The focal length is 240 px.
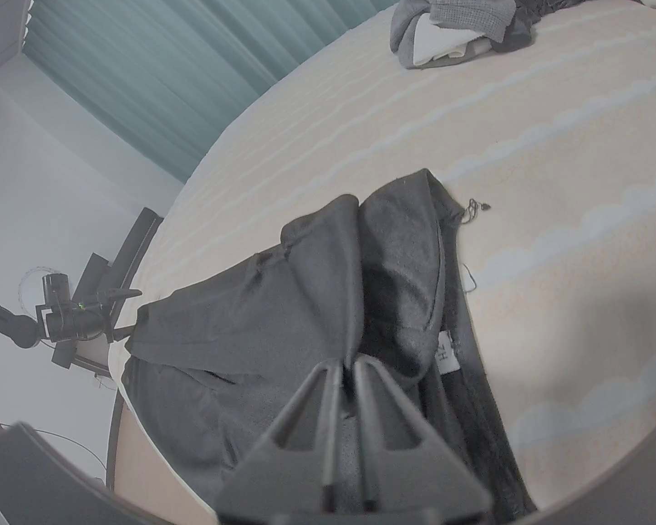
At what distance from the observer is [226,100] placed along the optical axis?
4.744 feet

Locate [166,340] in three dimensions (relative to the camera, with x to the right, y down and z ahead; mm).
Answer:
(-221, 110, 285)

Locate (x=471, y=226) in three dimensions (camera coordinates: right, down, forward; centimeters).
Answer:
(8.3, -1.9, 12.1)

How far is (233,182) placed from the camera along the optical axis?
468 millimetres

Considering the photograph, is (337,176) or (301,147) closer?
(337,176)

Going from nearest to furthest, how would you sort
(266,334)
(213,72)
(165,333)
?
(266,334) < (165,333) < (213,72)

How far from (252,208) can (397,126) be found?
22.5cm

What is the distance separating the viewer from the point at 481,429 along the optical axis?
0.08m

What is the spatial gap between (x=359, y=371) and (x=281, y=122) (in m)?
0.55

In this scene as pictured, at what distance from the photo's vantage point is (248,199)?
1.173 ft

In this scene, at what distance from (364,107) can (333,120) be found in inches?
2.10

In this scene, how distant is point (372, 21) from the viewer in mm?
617

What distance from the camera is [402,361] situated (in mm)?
99

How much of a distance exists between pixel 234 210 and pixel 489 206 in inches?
14.35

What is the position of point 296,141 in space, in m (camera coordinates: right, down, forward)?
(-0.054, -0.194, 0.351)

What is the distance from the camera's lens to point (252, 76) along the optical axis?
4.179ft

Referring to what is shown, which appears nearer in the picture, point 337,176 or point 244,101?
point 337,176

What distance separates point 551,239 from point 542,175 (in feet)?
0.14

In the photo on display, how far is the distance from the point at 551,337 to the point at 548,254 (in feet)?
0.13

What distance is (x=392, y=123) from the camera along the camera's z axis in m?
0.21

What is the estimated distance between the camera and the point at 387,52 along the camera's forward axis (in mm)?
324

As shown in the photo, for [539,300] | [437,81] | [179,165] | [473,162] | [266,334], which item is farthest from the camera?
[179,165]

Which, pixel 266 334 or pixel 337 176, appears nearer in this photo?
pixel 266 334
